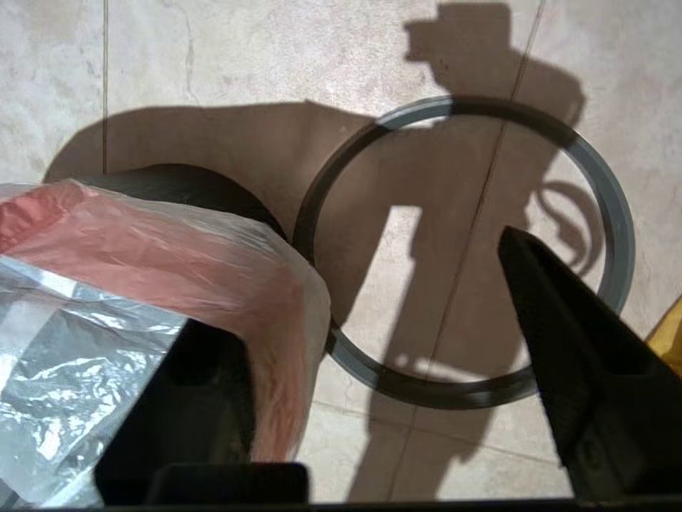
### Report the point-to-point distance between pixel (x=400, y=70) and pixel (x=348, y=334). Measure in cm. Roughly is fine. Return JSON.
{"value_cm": 22}

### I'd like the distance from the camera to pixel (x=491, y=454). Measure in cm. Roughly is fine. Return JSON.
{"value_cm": 43}

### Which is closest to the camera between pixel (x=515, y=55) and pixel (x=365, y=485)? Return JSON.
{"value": "pixel (x=515, y=55)"}

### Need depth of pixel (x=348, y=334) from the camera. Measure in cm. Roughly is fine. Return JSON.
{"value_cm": 41}

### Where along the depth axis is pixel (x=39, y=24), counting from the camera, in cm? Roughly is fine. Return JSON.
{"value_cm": 36}

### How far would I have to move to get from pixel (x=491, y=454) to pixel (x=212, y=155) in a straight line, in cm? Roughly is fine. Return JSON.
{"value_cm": 37}

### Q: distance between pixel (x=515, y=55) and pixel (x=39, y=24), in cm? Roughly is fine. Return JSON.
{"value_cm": 36}

